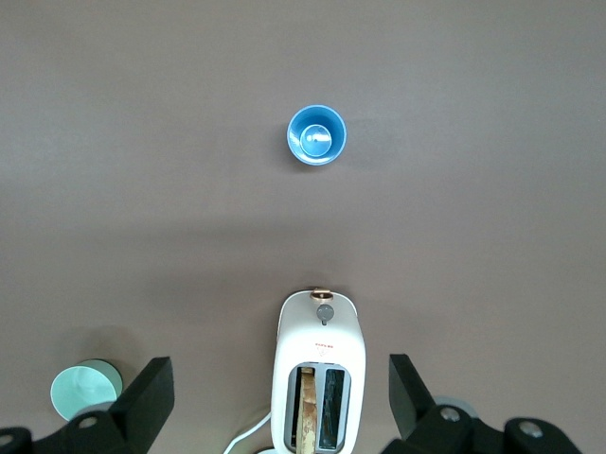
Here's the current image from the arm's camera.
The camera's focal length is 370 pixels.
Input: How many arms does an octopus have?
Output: An octopus has eight arms.
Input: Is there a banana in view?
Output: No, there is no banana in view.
Input: How far does the camera sit from the toaster at 320,378? Give it in centimeters.
Output: 51.8
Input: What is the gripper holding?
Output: Nothing
Input: How long would a straight line from the point at 143,253 to the point at 331,215 be? Give it in centimeters.
Output: 34.5
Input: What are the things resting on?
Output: A plain greyish-beige surface
